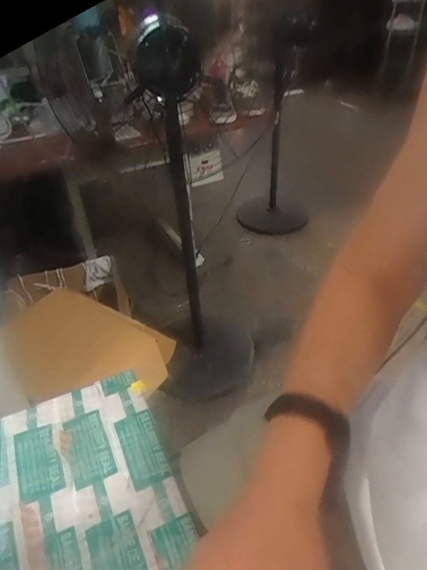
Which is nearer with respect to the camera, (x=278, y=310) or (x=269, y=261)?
(x=278, y=310)

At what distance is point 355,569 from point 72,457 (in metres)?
0.365

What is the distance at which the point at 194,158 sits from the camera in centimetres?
157.1

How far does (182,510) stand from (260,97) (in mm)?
1548

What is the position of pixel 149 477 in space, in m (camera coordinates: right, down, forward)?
(-0.081, 0.244, 0.532)

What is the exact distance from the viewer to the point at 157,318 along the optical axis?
184.7 centimetres

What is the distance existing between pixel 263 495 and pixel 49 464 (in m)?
0.350

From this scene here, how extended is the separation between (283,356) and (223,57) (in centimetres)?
128.6

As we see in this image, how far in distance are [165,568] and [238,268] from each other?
156.6 centimetres

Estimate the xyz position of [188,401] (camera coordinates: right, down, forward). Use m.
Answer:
(-0.084, 0.386, 1.385)

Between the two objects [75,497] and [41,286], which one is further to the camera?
[41,286]

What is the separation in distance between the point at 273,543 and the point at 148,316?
156.0 cm

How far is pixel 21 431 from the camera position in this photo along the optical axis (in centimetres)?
60.0

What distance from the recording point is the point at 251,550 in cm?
29.3

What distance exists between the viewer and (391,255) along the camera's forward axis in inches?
15.15

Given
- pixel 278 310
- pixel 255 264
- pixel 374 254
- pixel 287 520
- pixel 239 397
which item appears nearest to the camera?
pixel 287 520

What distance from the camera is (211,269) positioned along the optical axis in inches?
75.09

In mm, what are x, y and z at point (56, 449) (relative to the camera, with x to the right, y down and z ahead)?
(-215, 225, 571)

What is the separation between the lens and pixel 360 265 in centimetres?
39.1

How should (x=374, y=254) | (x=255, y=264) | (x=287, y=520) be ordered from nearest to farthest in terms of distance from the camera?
(x=287, y=520)
(x=374, y=254)
(x=255, y=264)

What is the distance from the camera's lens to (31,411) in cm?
61.5

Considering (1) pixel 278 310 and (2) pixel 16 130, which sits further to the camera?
(1) pixel 278 310

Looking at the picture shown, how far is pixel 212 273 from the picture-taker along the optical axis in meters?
1.891
